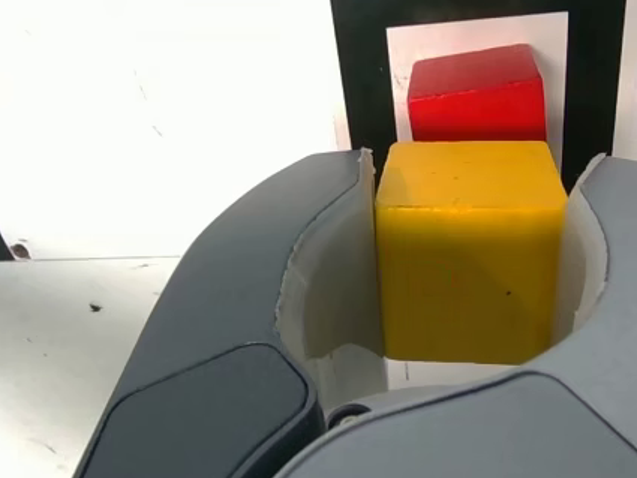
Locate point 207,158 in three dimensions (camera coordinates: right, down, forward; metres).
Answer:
(-0.044, -0.033, 0.240)

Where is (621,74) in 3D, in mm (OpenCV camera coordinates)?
(105, -57, 191)

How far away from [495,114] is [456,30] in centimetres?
4.5

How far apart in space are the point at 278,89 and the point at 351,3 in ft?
0.138

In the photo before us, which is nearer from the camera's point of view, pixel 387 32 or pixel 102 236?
pixel 387 32

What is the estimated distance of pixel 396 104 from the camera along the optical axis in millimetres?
212

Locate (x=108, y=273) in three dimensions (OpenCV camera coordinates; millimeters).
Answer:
(-98, 16, 284)

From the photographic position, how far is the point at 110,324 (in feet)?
0.993

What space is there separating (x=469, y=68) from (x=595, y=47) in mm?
47

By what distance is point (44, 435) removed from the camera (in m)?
0.366

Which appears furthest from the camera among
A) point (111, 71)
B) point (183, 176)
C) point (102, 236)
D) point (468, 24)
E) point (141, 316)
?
point (141, 316)

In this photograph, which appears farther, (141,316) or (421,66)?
(141,316)

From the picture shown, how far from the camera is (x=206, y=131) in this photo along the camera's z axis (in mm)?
233

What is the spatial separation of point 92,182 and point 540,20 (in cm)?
19.0

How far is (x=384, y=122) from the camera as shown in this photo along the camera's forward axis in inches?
8.54

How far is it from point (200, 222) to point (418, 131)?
0.393ft

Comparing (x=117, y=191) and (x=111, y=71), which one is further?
(x=117, y=191)

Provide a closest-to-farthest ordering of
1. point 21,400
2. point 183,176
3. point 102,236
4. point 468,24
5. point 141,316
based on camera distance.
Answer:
point 468,24 → point 183,176 → point 102,236 → point 141,316 → point 21,400

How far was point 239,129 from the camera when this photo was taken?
230 mm

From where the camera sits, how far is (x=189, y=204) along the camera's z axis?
0.832 ft

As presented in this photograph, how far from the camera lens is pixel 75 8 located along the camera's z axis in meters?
0.215

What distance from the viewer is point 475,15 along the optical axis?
0.190m

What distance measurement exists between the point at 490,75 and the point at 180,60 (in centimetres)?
11.5
